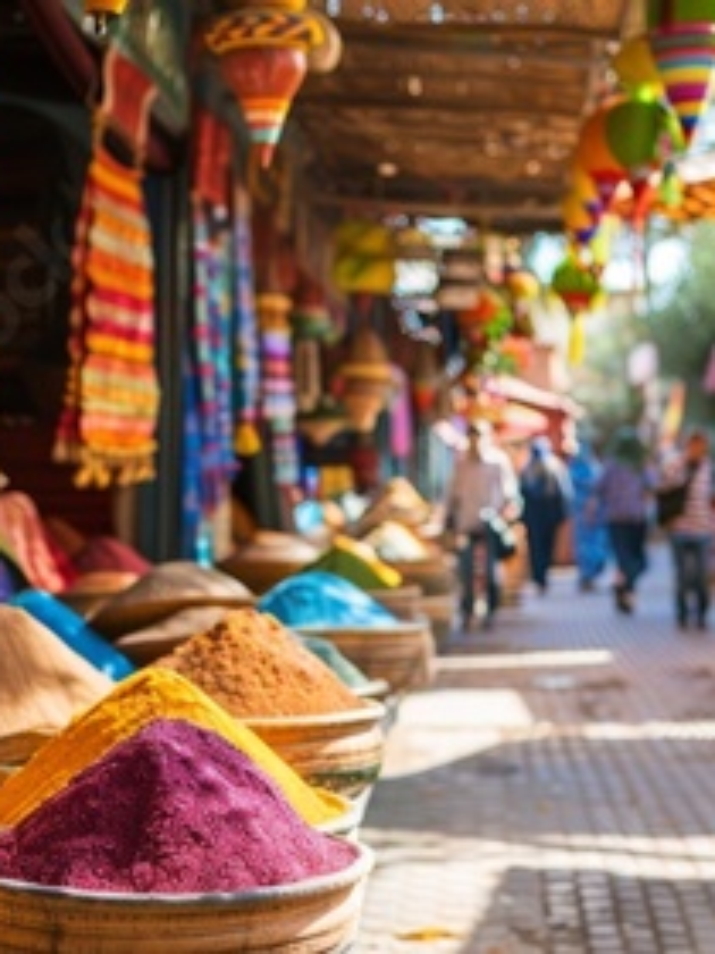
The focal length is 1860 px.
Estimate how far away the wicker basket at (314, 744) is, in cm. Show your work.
Opposite edges: (246, 725), (387, 706)
Actual span ≈ 28.9 cm
Span in pixels = sqrt((387 - 246)^2 + (725 - 706)^2) = 142 px
Distance = focal length * actual span / span in pixels = 1860 * 28.9 / 142 = 378.5 cm
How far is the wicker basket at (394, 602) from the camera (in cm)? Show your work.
Opposite edges: (371, 596), (420, 590)
Actual span ≈ 18.7 cm
Span in pixels = sqrt((420 - 371)^2 + (596 - 590)^2) = 49 px
Distance = focal length * actual span / span in pixels = 1860 * 18.7 / 49 = 709.8 cm
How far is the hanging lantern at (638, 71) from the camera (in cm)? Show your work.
Opposite edges: (630, 37), (651, 98)
Actual span ≈ 24.8 cm
Span in pixels = sqrt((651 - 630)^2 + (98 - 37)^2) = 65 px
Distance = focal length * actual span / span in pixels = 1860 * 24.8 / 65 = 709.7 cm
